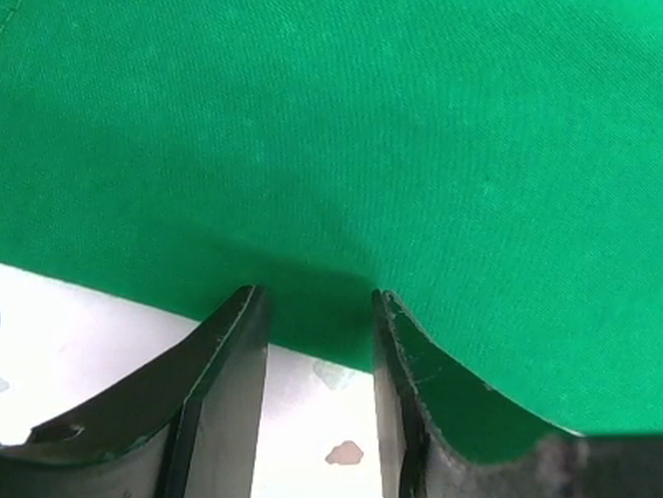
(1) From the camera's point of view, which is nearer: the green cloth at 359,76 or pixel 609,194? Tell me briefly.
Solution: The green cloth at 359,76.
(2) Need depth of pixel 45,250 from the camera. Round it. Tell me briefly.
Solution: Around 0.14 metres.
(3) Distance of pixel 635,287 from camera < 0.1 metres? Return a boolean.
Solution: False
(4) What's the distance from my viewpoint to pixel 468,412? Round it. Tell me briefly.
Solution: Maybe 0.08 metres.
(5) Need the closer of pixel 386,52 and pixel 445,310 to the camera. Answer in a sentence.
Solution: Pixel 386,52 is closer to the camera.
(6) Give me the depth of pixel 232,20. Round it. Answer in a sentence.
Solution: It's about 0.13 metres away.
